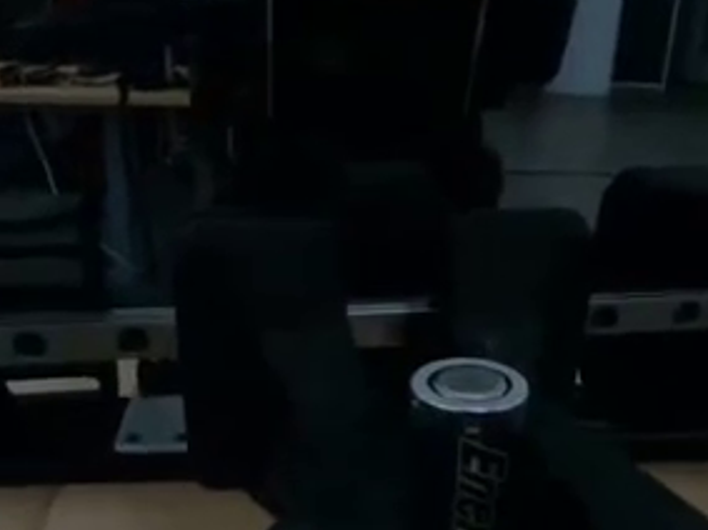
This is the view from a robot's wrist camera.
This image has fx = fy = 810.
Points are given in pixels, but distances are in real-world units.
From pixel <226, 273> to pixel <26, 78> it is 2679 mm.
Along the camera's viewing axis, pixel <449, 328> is 148 mm out.
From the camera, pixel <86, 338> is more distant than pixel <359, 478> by 94 mm.
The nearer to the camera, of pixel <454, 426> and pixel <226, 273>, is pixel <454, 426>.
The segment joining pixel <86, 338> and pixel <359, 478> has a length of 110 mm.
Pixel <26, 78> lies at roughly 2572 mm from the camera.
